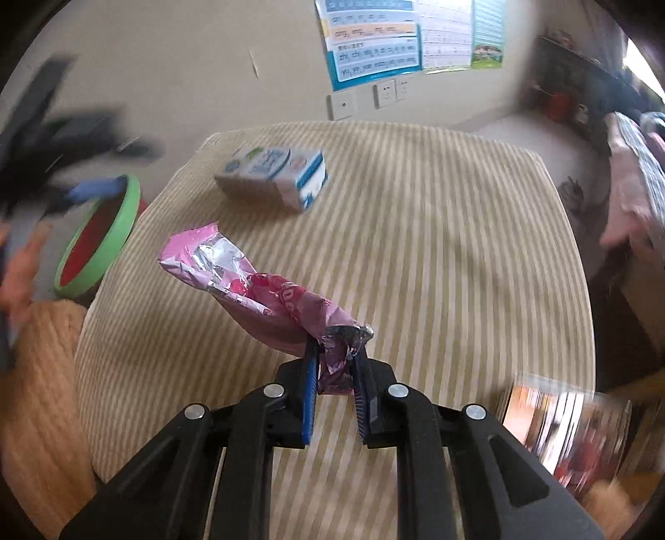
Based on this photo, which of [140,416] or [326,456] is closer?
[326,456]

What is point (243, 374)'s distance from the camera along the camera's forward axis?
15.9 centimetres

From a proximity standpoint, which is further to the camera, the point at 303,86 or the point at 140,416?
the point at 303,86

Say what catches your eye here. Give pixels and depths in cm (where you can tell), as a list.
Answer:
- striped tablecloth (436,257): 18.2 cm
- shiny snack packet (277,308): 12.2 cm
- orange cushion (41,395)
- crumpled pink foil wrapper (254,291): 12.9 cm

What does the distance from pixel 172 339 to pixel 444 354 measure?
0.681 ft

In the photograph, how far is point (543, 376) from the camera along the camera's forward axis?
0.394 ft

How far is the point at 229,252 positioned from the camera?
0.130 metres

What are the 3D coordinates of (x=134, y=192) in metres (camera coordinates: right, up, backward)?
(-0.298, 0.132, -0.281)

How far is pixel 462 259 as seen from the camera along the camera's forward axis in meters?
0.178

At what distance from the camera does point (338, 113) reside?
0.616 m

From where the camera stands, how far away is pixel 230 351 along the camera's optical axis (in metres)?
0.169

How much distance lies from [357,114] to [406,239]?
0.660 meters

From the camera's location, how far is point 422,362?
0.146m

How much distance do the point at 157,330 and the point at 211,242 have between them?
128 mm

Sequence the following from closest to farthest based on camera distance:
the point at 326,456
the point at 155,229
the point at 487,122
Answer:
the point at 326,456, the point at 155,229, the point at 487,122

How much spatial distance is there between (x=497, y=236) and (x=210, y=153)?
1.337 feet

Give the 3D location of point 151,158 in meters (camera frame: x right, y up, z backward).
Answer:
(-0.394, 0.266, -0.404)

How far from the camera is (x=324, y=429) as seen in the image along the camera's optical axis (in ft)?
0.438
